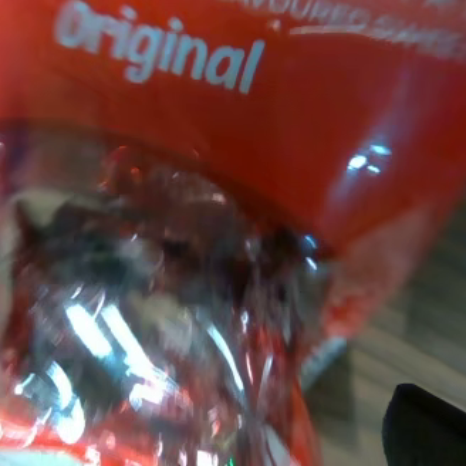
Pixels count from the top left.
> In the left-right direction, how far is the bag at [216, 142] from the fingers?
Maybe 1.1 cm right.
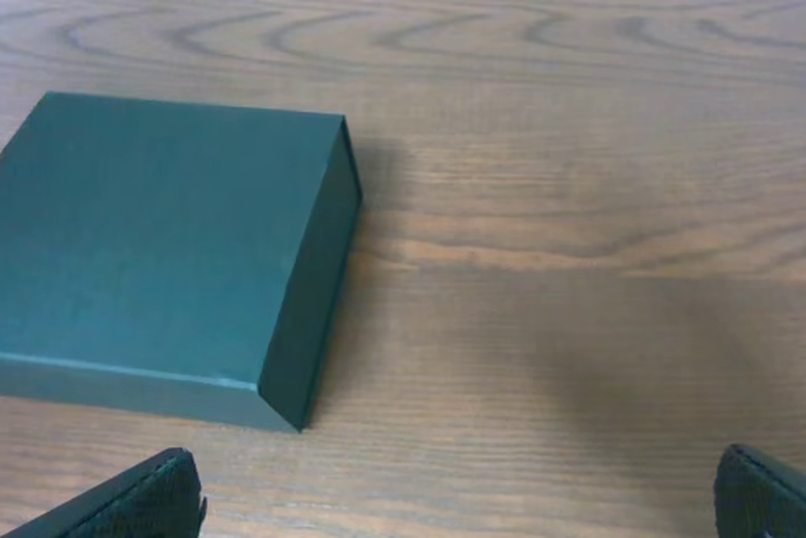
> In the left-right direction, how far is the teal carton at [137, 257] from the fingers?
Maybe 16.4 cm left.
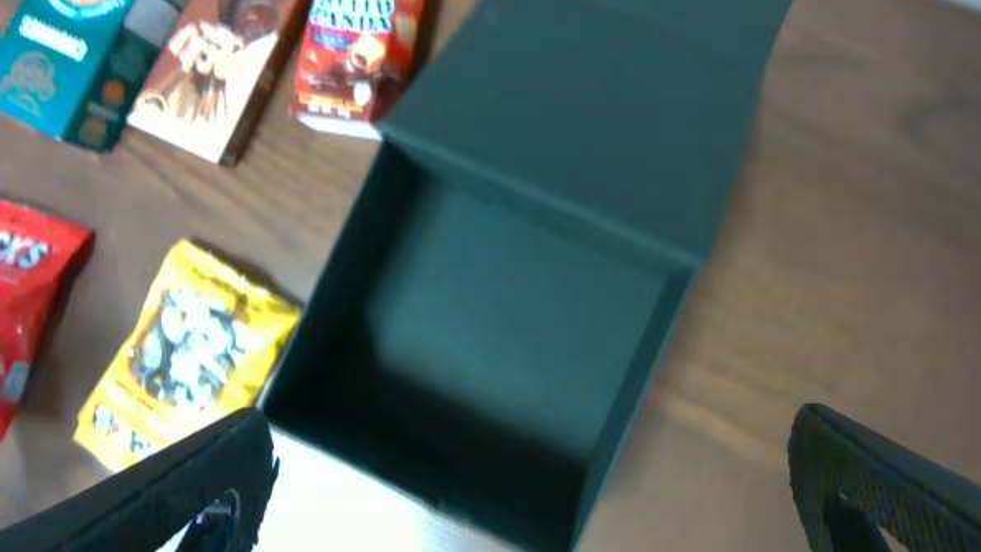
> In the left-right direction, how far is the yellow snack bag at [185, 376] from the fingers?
Maybe 23.3 cm left.
